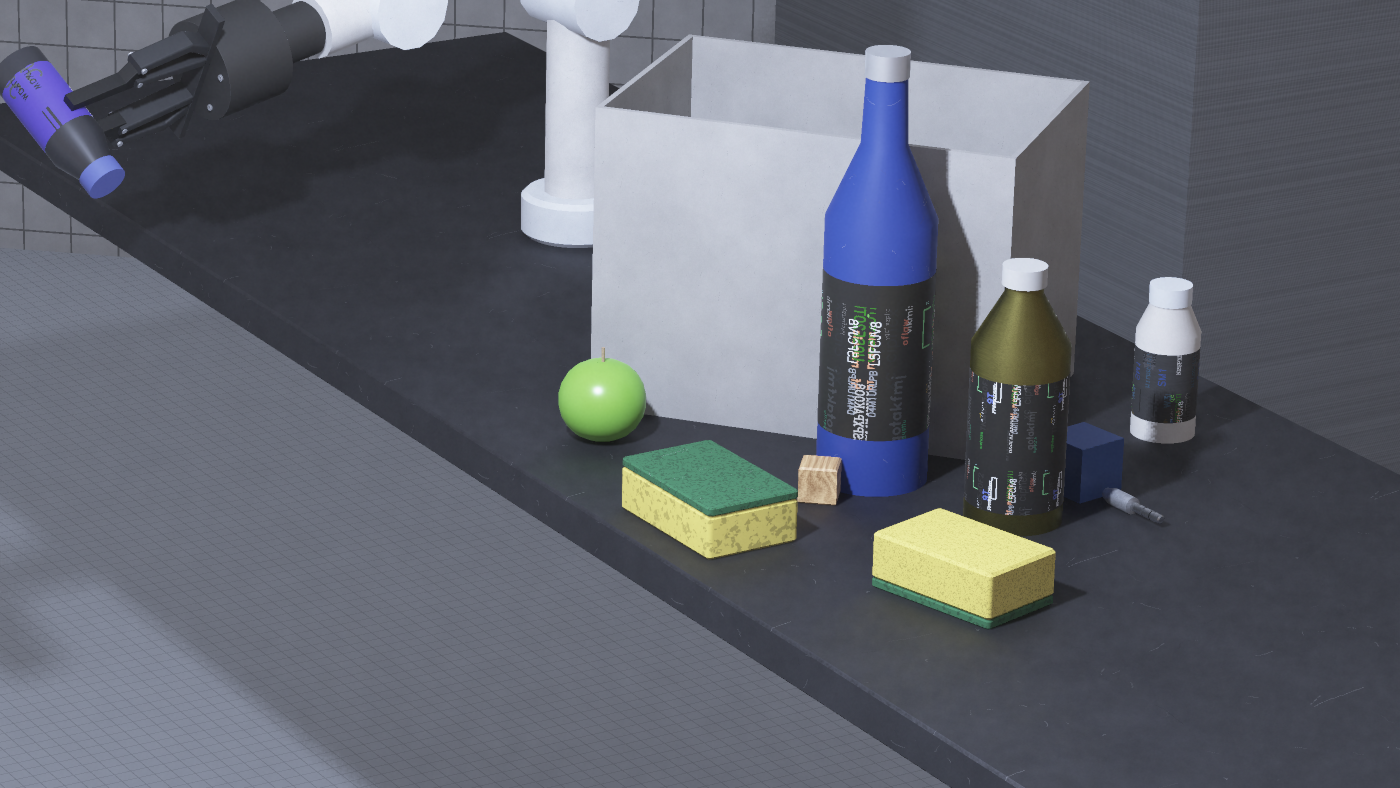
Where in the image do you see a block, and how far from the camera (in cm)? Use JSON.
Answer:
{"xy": [819, 480], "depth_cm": 325.2}

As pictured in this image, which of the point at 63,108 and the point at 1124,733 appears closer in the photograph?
the point at 1124,733

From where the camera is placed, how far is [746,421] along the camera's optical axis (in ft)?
11.123

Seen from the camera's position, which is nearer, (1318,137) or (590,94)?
(590,94)

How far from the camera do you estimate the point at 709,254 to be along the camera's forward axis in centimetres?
335.8

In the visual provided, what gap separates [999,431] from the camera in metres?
3.191

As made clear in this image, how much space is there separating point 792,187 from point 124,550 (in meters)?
1.814

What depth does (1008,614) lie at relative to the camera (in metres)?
3.073

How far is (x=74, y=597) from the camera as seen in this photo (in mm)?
4866

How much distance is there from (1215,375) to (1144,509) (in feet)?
5.331

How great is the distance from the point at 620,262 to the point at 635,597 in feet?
5.084

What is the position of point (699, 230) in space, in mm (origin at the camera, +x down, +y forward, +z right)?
(-113, 3355, 0)

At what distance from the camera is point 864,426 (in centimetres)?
325.9

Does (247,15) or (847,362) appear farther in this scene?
(247,15)

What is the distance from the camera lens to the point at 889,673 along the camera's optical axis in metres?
2.994

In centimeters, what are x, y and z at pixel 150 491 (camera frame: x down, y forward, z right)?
(10.3, 514.4, -58.2)

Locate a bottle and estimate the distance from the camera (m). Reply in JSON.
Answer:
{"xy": [1166, 365], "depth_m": 3.366}

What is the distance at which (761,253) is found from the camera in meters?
3.345

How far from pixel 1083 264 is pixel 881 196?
173.5cm
